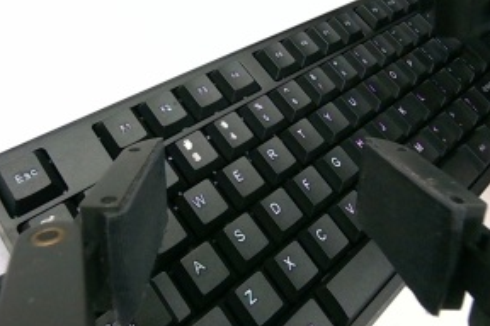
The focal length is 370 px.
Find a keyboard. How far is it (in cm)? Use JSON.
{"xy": [274, 274], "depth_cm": 13.5}
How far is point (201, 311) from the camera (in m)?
0.123
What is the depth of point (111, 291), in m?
0.067
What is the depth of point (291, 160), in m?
0.156
